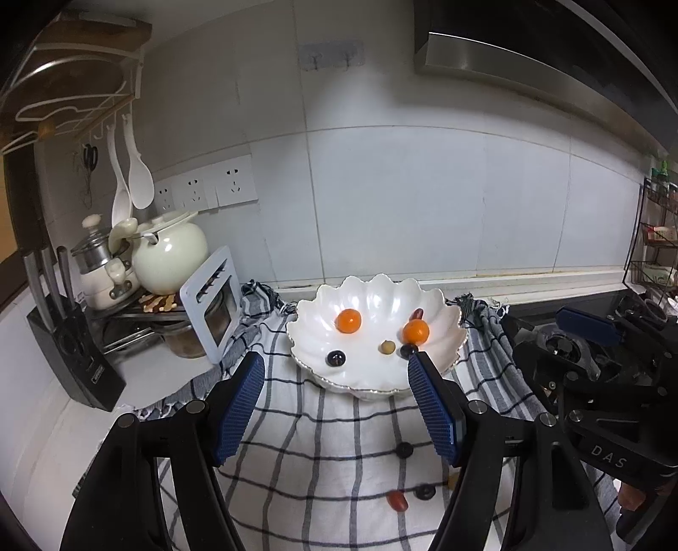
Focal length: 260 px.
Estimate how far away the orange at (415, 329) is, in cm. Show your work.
Physical size ~ 4.2 cm
Edge pixels: (413, 344), (418, 319)
Size in the image = sqrt((418 - 413)**2 + (344 - 319)**2) = 25 px
Distance = focal length * physical size / size in the image = 260 * 4.2 / 25 = 43.7 cm
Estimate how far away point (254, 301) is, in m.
0.521
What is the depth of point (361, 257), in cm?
52.4
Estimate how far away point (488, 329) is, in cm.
39.5
